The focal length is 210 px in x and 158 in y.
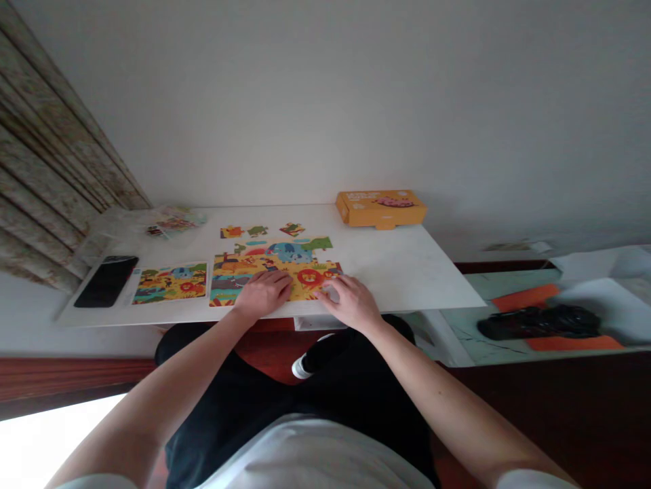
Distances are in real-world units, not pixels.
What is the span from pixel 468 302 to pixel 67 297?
2.901 feet

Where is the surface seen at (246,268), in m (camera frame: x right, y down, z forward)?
(-0.191, 0.079, 0.488)

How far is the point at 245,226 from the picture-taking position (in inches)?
23.33

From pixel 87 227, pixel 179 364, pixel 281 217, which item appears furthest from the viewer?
pixel 281 217

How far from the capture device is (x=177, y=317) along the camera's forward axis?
1.240ft

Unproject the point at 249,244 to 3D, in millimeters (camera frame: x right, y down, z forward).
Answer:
(-205, -1, 543)

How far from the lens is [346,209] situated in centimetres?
64.1

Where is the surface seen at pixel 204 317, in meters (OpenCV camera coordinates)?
(-0.247, 0.201, 0.390)

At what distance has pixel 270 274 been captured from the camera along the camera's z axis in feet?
1.465

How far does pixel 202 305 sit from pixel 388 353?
0.366 m

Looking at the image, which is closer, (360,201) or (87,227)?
(87,227)

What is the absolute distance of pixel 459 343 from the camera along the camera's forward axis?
752mm

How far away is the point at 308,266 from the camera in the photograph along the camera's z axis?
52.6cm

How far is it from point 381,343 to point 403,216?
0.457 meters

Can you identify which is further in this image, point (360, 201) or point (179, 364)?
point (360, 201)

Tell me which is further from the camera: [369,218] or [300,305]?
[369,218]

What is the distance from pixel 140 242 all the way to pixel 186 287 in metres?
0.222

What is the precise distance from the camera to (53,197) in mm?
294

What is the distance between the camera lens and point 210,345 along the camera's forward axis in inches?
11.48

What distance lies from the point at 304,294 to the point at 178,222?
43.9 centimetres

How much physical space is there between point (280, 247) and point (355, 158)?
59.4 cm

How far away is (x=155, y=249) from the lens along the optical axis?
467mm

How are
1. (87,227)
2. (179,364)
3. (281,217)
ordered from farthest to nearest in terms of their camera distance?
(281,217), (87,227), (179,364)
